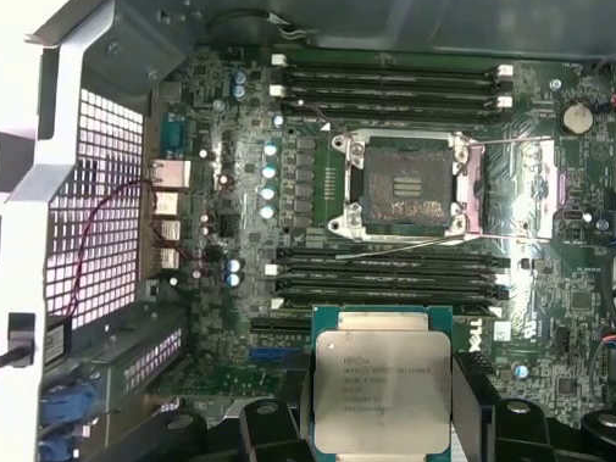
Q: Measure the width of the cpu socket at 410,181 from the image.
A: Roughly 87 mm
